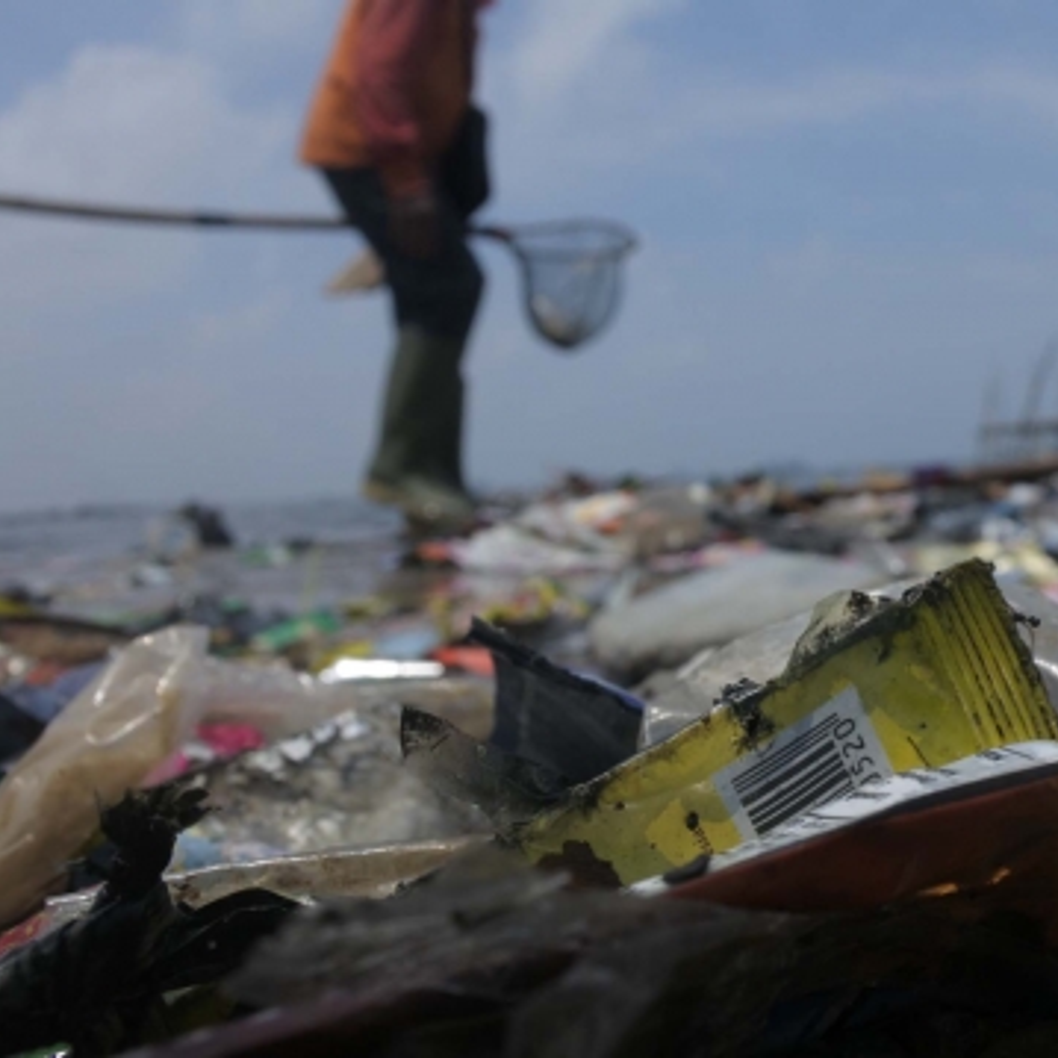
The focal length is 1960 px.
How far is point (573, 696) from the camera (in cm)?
56.6
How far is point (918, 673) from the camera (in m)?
0.486
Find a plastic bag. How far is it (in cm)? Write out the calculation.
Position in the image: (717, 608)
Opposite edges: (593, 649), (879, 570)
Size in pixels = √((879 − 593)² + (649 − 570)²) = 297 px
True size ≈ 14.1 cm
Depth = focal length × true size ÷ size in pixels = 1960 × 14.1 ÷ 297 = 93.1 cm
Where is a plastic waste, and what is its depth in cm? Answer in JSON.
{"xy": [1032, 850], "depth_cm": 46.4}
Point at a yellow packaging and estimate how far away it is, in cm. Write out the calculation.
Position in the image: (814, 729)
Opposite edges: (537, 859), (1015, 635)
Size in pixels = √((1015 − 537)² + (859 − 635)²) = 528 px
True size ≈ 13.1 cm
Depth = focal length × true size ÷ size in pixels = 1960 × 13.1 ÷ 528 = 48.6 cm
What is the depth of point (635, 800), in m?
0.494
